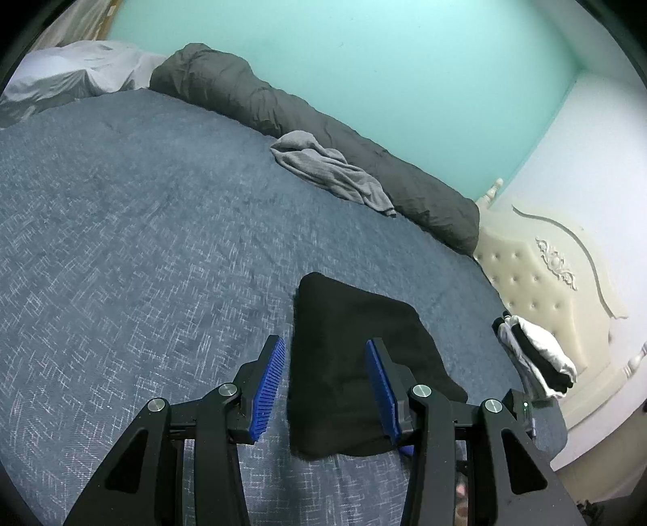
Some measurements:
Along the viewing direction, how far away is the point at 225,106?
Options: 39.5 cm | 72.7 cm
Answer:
72.7 cm
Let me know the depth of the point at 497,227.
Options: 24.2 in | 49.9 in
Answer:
49.9 in
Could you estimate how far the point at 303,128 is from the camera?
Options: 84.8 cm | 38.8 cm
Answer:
84.8 cm
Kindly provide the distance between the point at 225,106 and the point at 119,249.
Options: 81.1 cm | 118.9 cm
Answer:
81.1 cm
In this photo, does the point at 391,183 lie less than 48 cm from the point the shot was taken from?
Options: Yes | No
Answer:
No
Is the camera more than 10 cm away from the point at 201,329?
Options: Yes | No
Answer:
Yes
